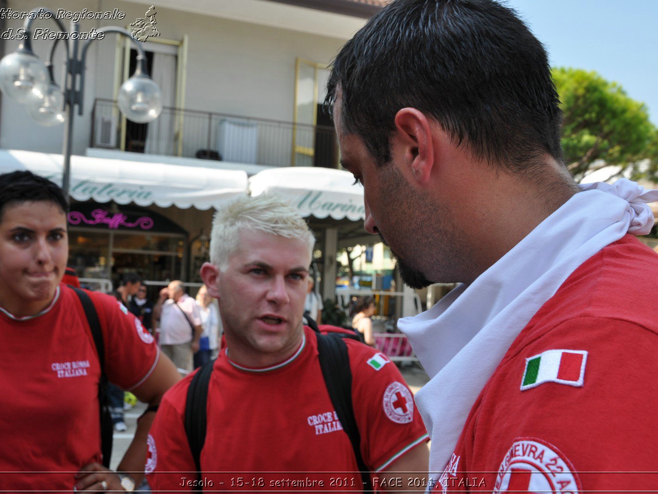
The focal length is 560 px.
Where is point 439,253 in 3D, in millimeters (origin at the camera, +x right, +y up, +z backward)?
(194, -11, -980)

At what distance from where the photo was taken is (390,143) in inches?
39.6

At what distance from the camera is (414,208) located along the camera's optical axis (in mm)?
989

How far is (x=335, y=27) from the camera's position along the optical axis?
12.2 meters

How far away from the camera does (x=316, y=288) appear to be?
1135 centimetres

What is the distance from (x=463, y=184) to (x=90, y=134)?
12.1 meters

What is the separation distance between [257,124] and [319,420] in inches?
447

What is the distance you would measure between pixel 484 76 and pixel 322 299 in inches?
496

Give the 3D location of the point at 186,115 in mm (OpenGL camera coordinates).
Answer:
(-3120, 2886, -12338)

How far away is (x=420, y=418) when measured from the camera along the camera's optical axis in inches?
82.6

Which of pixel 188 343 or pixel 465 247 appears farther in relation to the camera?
pixel 188 343

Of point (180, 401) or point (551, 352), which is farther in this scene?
point (180, 401)

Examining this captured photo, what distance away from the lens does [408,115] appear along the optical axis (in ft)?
3.11

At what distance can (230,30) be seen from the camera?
11947mm

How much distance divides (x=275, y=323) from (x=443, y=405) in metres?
1.53

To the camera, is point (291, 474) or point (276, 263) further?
point (276, 263)

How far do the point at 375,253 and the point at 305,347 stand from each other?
38.0 ft

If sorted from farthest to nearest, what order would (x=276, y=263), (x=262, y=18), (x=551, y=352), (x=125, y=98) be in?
(x=262, y=18), (x=125, y=98), (x=276, y=263), (x=551, y=352)

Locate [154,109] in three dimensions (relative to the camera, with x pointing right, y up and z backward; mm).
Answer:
(-1434, 1125, -4617)

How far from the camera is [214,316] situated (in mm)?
8702

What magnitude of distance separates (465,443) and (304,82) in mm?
12841

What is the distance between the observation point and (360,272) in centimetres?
1380

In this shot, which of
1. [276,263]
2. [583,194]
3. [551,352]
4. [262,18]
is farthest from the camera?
[262,18]
